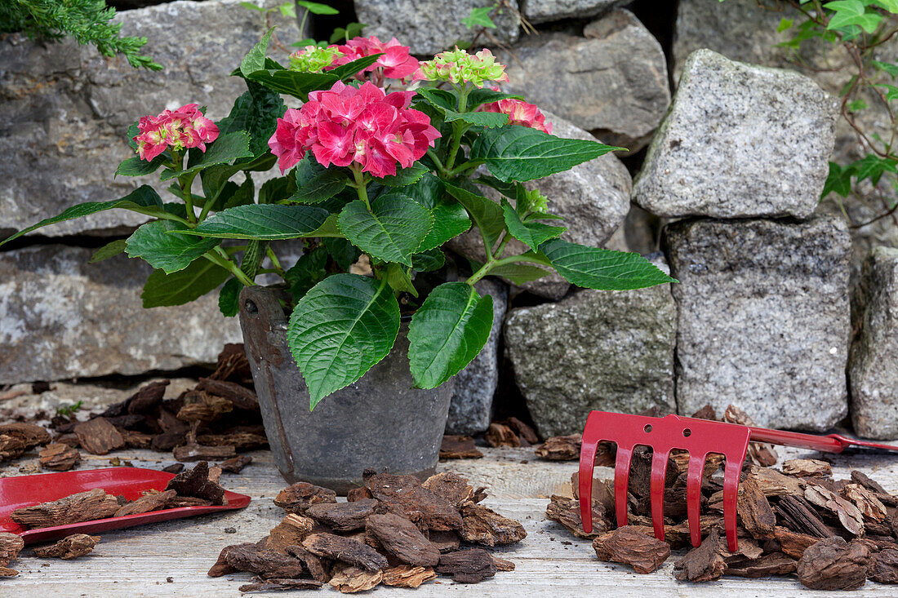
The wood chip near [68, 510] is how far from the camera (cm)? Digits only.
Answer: 66.1
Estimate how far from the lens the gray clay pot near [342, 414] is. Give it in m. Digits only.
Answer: 0.733
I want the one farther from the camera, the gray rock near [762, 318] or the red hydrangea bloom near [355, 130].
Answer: gray rock
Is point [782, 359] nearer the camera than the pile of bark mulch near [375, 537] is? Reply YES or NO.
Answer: NO
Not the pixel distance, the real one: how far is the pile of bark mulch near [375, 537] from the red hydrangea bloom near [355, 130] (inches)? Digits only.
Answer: 10.5
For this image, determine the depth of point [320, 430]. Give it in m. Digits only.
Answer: 0.738
